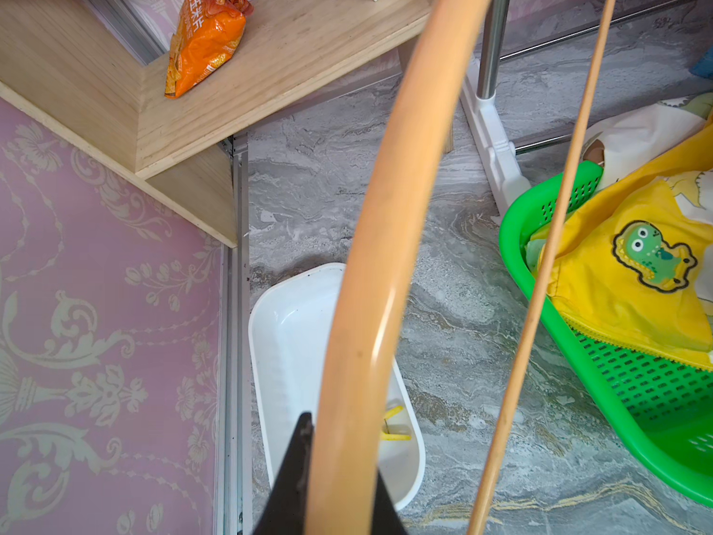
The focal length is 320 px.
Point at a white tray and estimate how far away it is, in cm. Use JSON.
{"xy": [295, 309], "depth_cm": 45.9}
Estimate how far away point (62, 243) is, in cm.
33.5
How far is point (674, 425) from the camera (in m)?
0.298
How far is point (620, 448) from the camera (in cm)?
31.1
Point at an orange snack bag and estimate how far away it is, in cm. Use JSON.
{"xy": [215, 11], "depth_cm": 35.1}
